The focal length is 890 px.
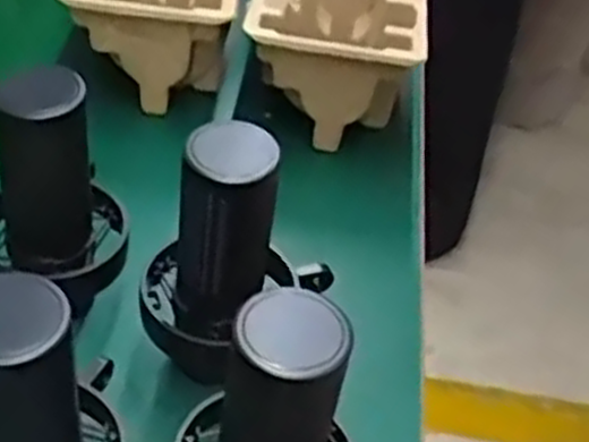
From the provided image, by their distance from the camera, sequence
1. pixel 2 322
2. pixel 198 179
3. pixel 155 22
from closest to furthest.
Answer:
pixel 2 322, pixel 198 179, pixel 155 22

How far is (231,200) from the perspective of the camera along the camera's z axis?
472 mm

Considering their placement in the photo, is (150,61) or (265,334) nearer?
(265,334)

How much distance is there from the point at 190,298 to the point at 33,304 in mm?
155

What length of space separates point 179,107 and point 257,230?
13.23 inches

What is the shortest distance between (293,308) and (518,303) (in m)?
1.489

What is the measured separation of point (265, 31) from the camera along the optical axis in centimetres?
68.5

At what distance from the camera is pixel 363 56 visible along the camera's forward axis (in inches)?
27.13

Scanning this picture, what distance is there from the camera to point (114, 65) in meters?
0.744

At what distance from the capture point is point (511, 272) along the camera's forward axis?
1849 mm

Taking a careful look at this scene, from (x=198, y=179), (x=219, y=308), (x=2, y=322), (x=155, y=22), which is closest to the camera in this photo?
(x=2, y=322)

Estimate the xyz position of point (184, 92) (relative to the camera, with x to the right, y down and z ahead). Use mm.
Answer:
(-99, -114, 807)

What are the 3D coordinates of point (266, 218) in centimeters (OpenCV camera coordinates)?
(-1.6, -0.1, 50.1)

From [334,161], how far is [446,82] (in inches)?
36.12

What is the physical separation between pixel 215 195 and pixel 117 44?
30.3cm

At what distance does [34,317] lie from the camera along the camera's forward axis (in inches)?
15.21

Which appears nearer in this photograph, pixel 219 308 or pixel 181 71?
pixel 219 308

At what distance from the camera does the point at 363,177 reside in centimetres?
77.8

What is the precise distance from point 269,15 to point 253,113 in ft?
0.346

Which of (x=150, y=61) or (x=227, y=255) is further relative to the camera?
(x=150, y=61)

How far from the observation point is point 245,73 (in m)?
0.774

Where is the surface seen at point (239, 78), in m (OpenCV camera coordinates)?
(-0.048, -0.122, 0.779)

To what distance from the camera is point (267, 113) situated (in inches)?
30.95
